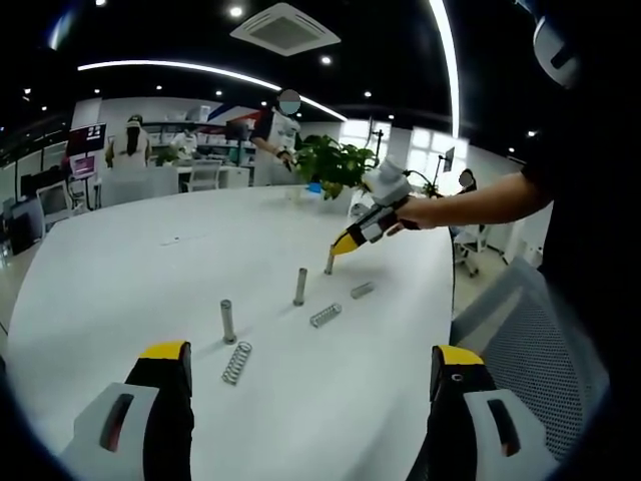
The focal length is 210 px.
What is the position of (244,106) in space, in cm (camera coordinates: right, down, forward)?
(-183.7, -361.7, 433.3)

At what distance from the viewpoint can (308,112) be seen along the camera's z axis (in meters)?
5.330

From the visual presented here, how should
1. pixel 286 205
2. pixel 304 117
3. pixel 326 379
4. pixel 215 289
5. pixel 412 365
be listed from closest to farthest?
1. pixel 326 379
2. pixel 412 365
3. pixel 215 289
4. pixel 286 205
5. pixel 304 117

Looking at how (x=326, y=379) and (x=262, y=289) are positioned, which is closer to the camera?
(x=326, y=379)

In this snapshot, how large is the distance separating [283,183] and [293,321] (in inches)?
54.01

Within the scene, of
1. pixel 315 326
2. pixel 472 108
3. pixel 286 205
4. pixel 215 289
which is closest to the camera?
pixel 315 326

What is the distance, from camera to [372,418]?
14.9 cm

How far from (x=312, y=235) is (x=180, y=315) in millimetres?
419

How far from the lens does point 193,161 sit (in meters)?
2.312

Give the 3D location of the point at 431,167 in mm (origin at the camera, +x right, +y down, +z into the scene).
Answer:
(2689, -1882, 4208)

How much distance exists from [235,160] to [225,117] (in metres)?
1.786

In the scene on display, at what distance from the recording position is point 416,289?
39.7 cm

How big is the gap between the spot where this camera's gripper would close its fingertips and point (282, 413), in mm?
103

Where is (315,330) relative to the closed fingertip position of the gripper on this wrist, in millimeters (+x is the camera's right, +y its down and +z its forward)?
(-4, 49, 147)

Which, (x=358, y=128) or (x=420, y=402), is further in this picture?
(x=358, y=128)

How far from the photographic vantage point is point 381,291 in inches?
14.77

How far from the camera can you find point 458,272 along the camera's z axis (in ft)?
8.511

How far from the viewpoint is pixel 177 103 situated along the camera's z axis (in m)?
3.118

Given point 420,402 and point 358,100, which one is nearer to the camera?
point 420,402

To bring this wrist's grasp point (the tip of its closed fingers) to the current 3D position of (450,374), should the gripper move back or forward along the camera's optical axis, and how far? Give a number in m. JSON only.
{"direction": "back", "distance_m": 0.048}

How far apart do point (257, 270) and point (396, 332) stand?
0.258 m

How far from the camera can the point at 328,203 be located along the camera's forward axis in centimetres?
88.6

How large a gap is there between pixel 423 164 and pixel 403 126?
107.8 centimetres

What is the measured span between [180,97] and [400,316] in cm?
546.8

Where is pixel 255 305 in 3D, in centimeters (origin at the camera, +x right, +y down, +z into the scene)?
(-8.7, 8.2, 28.9)

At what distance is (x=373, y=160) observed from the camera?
0.869 meters

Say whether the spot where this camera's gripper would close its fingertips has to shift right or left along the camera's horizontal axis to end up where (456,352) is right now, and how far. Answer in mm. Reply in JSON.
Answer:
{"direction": "right", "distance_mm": 72}
